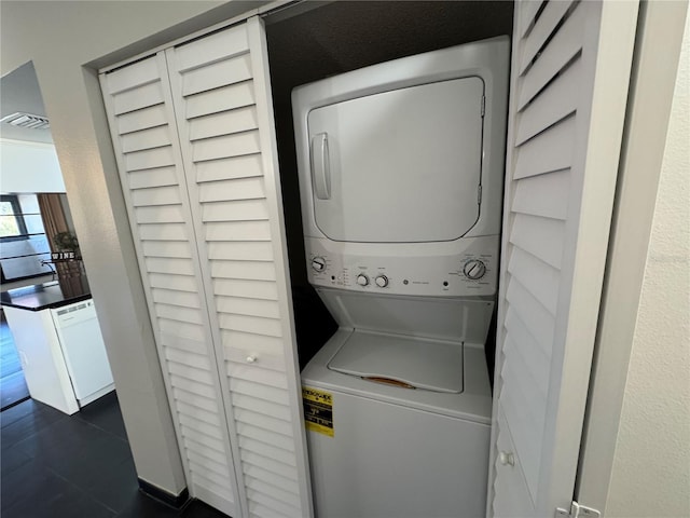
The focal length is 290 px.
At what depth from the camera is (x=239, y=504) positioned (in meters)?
1.40

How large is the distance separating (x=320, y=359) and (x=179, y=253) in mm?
742

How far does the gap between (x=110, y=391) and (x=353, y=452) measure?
103 inches

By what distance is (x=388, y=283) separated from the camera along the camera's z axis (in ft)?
3.50

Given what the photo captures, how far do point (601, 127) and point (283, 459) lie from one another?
1.46 meters

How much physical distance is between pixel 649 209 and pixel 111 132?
5.32 feet

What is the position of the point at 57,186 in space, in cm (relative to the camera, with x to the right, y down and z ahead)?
(-490, -124, 489)

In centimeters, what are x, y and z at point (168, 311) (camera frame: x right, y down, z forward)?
(-80, 24, 129)

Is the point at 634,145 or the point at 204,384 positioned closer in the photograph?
the point at 634,145

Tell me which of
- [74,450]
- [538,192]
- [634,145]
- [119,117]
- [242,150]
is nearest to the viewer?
[634,145]

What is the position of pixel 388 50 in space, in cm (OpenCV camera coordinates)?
(21, -99, 137)

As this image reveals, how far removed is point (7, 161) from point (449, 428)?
650 cm

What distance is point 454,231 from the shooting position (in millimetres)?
952

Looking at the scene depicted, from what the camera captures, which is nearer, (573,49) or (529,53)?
(573,49)

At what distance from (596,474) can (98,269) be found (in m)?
1.79

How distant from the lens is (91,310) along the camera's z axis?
2402mm

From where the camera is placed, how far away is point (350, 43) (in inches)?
51.3

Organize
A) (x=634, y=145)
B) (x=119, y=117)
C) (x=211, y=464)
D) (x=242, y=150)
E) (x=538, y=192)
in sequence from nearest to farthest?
(x=634, y=145), (x=538, y=192), (x=242, y=150), (x=119, y=117), (x=211, y=464)

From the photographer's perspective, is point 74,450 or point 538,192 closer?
point 538,192

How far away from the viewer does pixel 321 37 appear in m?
1.24

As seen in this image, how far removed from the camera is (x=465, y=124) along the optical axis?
89 centimetres

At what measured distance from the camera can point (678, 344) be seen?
1.58ft

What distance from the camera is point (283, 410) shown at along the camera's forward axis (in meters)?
1.16
